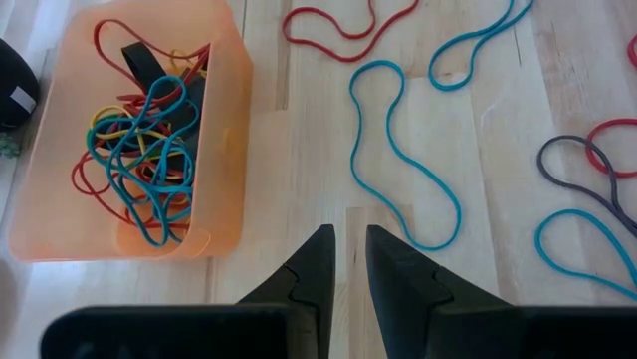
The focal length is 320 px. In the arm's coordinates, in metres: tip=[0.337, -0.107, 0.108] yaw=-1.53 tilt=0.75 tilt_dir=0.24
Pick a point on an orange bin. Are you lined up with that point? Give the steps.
Orange bin: at (65, 229)
Where the gripper would land if lowered vertically: (367, 271)
Gap right in the picture ≈ -0.206 m
Gap up in the picture ≈ 0.030 m
Picture right, in the arm's axes = (cos(yaw), sin(yaw)) = (cos(-1.53), sin(-1.53)) = (0.041, -0.999)
Picture up, in the arm's axes = (-sin(yaw), cos(yaw)) = (0.999, 0.041)
Move = gap right * picture right + gap up * picture up = -0.206 * (0.041, -0.999) + 0.030 * (0.999, 0.041) = (0.022, 0.207) m
New position = tip + move = (0.337, -0.107) + (0.022, 0.207) = (0.359, 0.100) m
Length of the move = sqrt(0.022^2 + 0.207^2) = 0.208 m
Lined up (within 0.02 m)? 0.208 >= 0.02, so no
